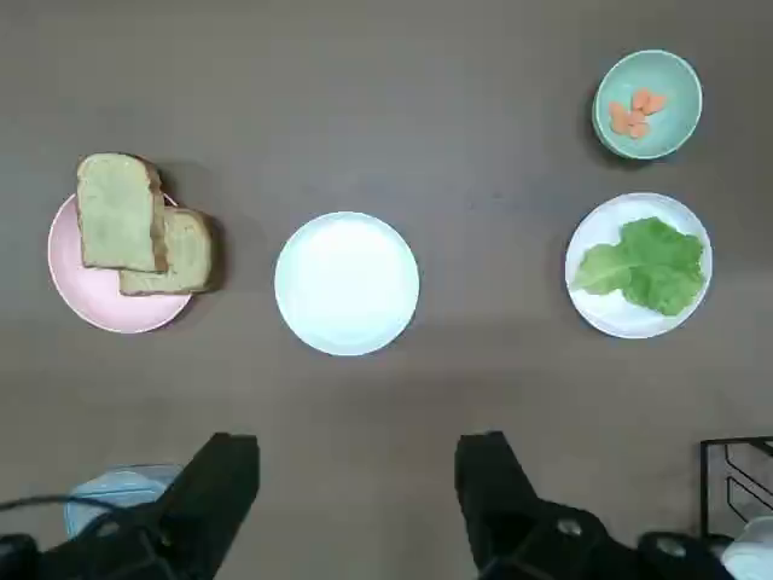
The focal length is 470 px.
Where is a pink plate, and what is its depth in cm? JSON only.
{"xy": [73, 291], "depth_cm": 60.7}
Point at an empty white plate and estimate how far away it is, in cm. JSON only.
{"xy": [347, 284], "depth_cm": 61.1}
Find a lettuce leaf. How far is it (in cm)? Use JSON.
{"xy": [646, 261], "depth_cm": 58.9}
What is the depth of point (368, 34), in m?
0.580
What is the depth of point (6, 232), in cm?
62.4
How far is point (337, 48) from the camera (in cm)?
58.3
